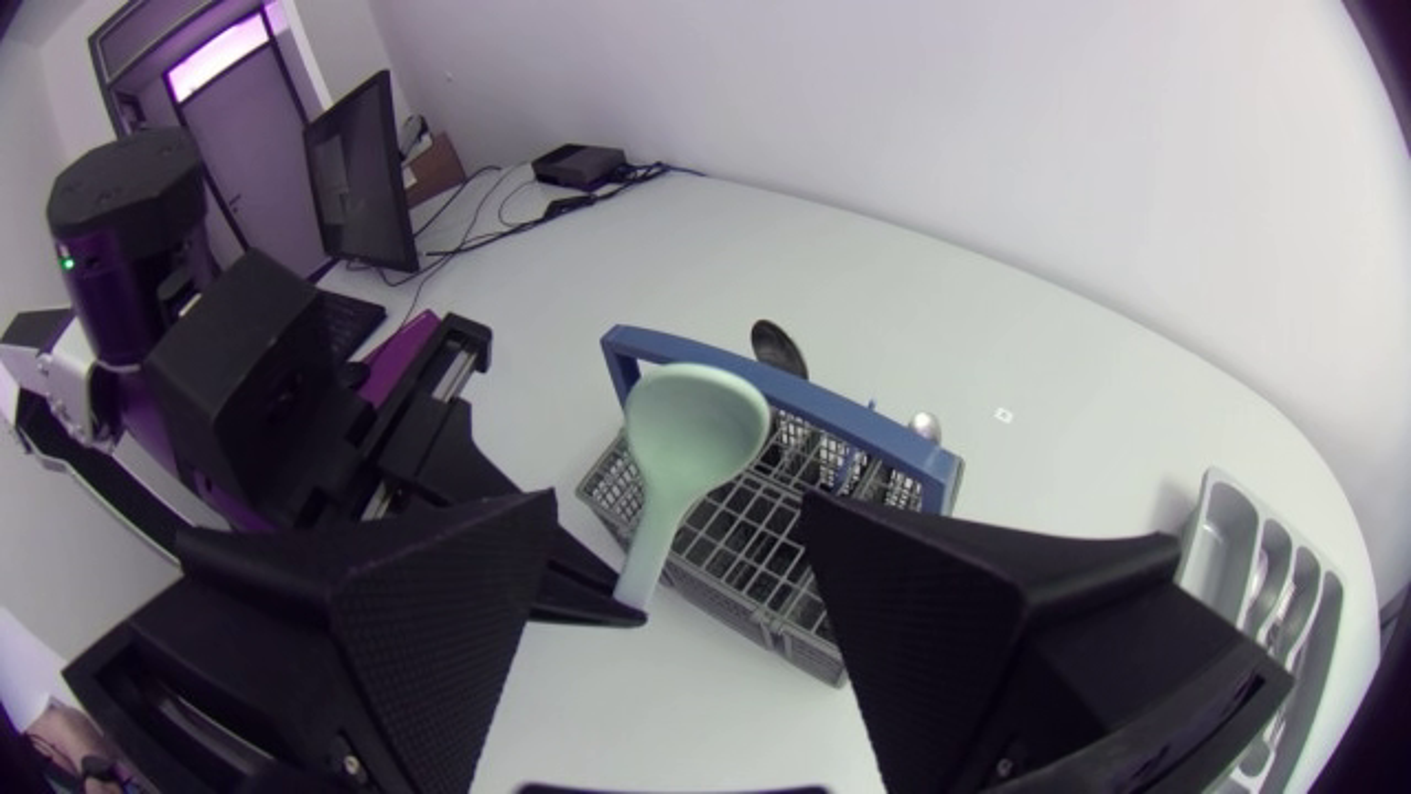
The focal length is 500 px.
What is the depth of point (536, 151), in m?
1.405
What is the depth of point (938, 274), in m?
0.594
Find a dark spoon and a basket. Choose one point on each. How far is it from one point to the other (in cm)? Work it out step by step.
Dark spoon: at (777, 342), depth ~ 26.4 cm
Basket: at (770, 519), depth ~ 28.7 cm
Difference across the image ~ 10.3 cm
Depth difference = 28.7 - 26.4 = 2.3 cm
Distance = sqrt(difference across the image**2 + depth difference**2) = sqrt(10.3**2 + 2.3**2) = 10.6 cm
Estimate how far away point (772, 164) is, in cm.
81.7
